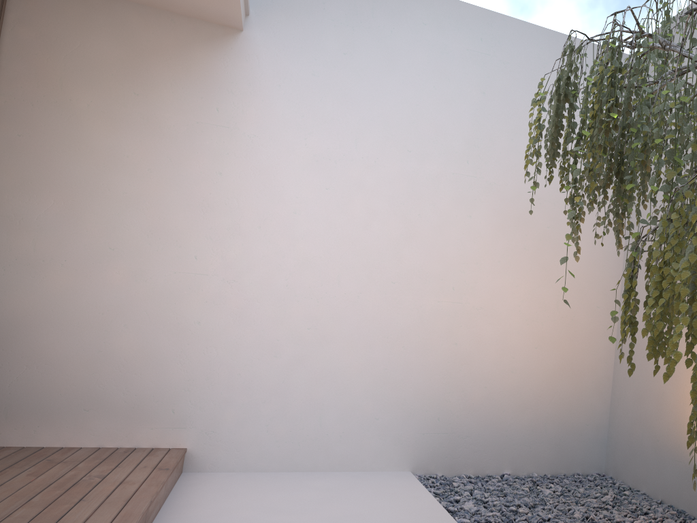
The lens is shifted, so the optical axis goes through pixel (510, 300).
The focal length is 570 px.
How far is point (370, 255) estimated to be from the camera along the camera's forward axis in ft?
12.0

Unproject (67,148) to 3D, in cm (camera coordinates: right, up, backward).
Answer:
(-239, 81, -307)

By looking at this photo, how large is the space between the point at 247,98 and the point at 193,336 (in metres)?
1.43

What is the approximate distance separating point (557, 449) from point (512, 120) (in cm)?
239

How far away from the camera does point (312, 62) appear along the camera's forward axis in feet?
11.7

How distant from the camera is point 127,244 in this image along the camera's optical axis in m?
3.17

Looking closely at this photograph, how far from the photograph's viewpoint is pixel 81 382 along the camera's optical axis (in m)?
3.07

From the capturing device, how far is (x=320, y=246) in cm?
356

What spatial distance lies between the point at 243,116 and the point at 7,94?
3.65ft

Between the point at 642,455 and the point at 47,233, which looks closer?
the point at 47,233

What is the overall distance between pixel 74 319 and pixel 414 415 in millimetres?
1962

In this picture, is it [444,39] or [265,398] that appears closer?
[265,398]

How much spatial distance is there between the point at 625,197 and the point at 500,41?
2.54 meters

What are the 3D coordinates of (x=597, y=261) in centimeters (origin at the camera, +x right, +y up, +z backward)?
(66, 29, -432)

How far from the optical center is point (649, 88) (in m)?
1.93

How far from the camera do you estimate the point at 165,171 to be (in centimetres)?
325

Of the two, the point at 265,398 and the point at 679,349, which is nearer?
the point at 265,398

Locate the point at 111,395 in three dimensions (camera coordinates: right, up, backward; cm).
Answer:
(-216, -52, -312)

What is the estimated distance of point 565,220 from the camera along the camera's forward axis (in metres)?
4.22

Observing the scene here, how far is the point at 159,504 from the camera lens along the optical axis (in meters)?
2.56

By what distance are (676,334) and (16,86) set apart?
367cm
